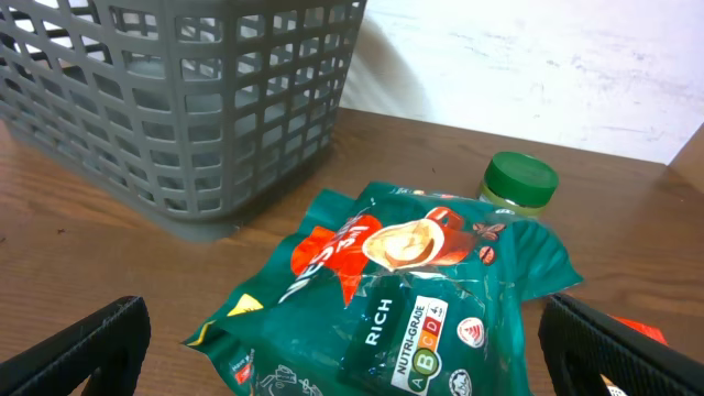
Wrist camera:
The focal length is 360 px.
What depth would a depth sensor at the camera report for the teal packet?
=> The depth is 183 mm.
so is the green-lidded bottle left of the tool tip or what
=> no
If we only count the gripper's forward direction, how far is the green-lidded bottle from the fingertips?
=> 234 mm.
How far to the side of the end effector does the teal packet lie?
=> Estimate: 13 mm to the right.
